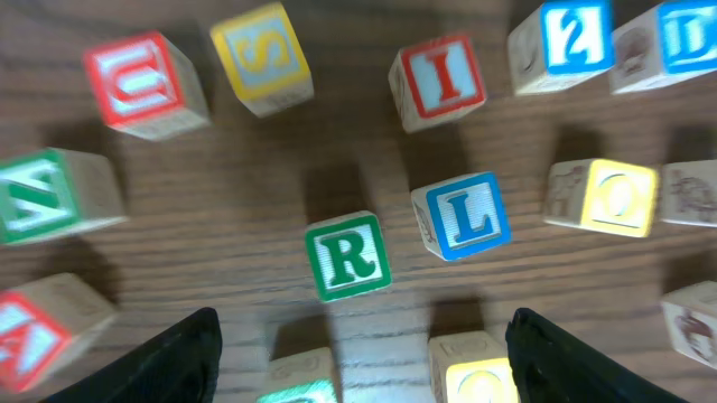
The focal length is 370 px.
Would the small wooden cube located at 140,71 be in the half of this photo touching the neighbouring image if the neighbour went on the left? yes
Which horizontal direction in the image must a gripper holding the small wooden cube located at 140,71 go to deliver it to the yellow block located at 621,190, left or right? right
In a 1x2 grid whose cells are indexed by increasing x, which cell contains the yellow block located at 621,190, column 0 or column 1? column 1
